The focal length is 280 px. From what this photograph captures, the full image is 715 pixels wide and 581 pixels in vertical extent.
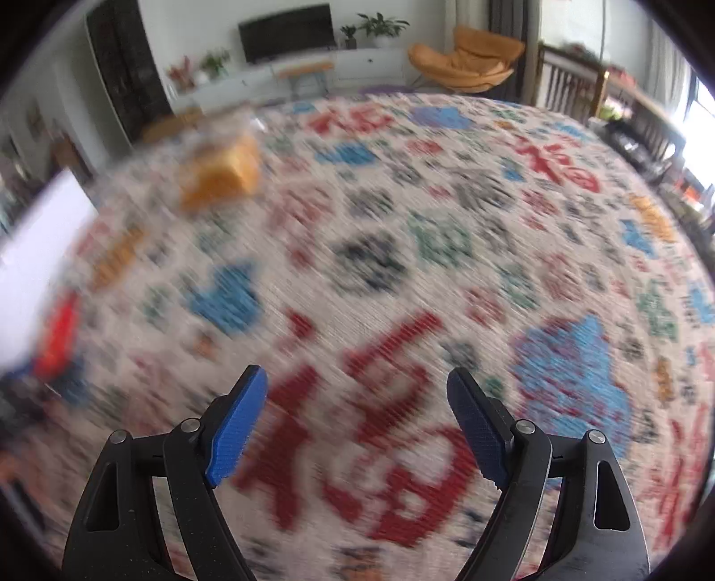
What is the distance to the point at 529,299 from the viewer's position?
15.1 cm

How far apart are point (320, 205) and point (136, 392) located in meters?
0.199

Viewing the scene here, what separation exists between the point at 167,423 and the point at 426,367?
0.152 m

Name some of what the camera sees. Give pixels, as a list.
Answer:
- bread [221,176]
- packet [58,335]
- board [40,250]

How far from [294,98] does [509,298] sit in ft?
8.857

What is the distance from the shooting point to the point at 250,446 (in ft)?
0.386

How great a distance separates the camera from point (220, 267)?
0.612ft

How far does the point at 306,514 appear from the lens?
9.8cm

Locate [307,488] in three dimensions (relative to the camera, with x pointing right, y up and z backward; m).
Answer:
(-0.022, -0.090, -0.105)

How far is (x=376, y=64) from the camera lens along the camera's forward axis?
1792 mm

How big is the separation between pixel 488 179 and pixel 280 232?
195 millimetres

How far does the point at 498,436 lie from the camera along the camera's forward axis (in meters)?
0.064

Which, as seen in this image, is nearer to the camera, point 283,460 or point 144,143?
point 283,460

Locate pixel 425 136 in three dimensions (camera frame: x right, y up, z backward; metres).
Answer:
(0.085, 0.189, -0.281)

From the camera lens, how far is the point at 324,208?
8.37 inches

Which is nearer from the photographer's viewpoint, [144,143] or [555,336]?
[555,336]

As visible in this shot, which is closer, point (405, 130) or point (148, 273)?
point (148, 273)

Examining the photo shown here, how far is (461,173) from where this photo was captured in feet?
0.758
